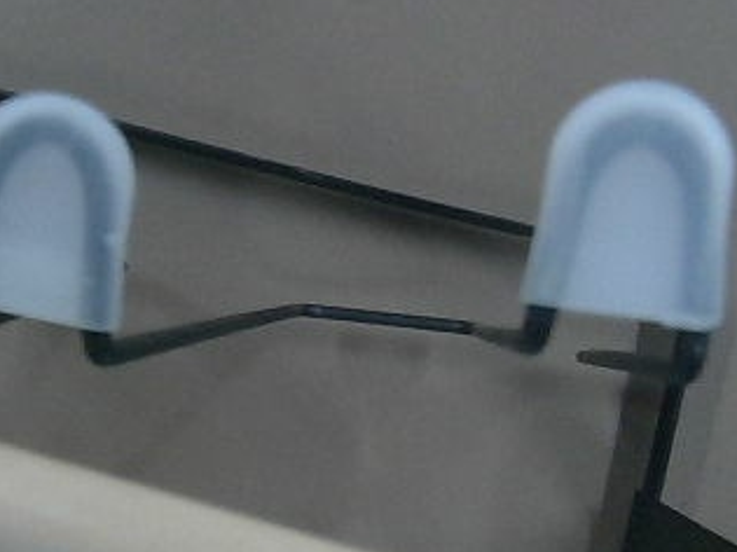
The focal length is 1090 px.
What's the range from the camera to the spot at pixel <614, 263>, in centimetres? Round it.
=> It's roughly 12 cm from the lens.
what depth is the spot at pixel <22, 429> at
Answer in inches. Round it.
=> Estimated at 11 in.
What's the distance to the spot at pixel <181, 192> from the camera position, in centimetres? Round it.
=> 28 cm, roughly.
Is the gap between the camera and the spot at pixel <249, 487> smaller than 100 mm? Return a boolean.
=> False
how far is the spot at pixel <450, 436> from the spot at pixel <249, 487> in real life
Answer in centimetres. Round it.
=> My estimate is 5 cm.
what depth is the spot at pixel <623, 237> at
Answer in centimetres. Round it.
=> The camera is 12 cm from the spot at pixel <623, 237>.
